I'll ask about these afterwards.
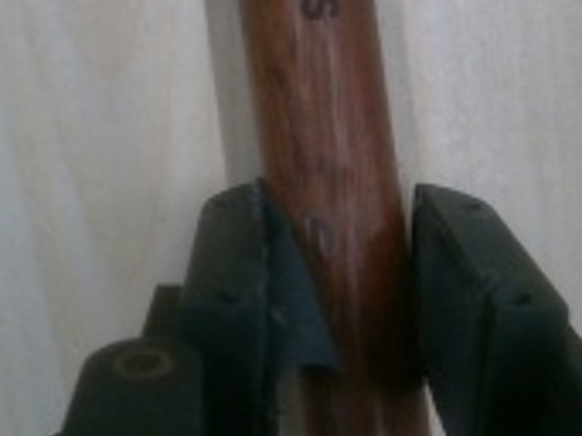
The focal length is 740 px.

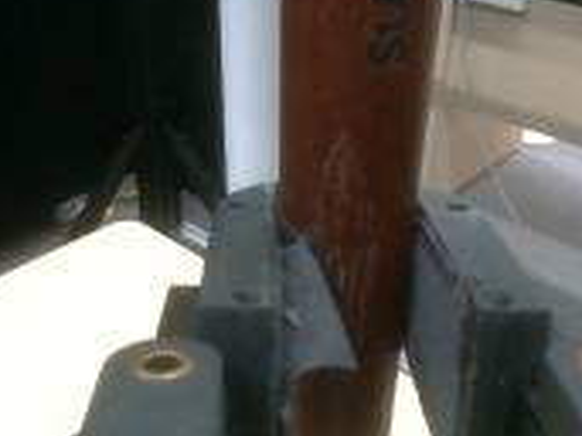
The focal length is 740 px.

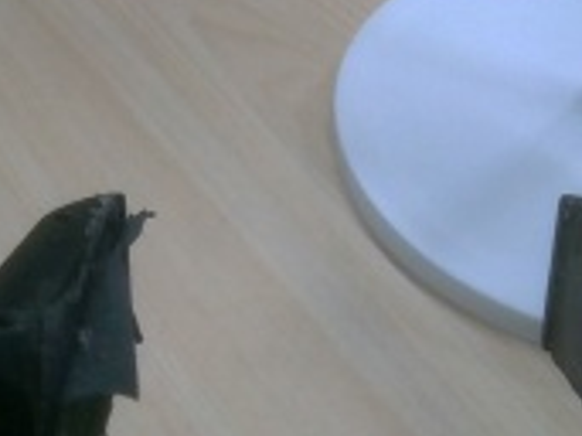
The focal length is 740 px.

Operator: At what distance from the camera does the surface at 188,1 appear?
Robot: approximately 0.347 m
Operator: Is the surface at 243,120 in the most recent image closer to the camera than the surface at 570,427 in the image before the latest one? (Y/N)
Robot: N
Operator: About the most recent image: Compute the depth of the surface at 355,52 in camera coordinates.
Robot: approximately 0.304 m
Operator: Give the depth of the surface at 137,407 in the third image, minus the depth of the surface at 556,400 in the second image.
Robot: 0.157 m
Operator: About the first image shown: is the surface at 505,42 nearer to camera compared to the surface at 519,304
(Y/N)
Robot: N
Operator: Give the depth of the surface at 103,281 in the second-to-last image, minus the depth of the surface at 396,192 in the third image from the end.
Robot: 0.569 m
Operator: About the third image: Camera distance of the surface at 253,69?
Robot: approximately 0.317 m
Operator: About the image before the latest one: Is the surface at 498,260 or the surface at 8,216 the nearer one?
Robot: the surface at 498,260
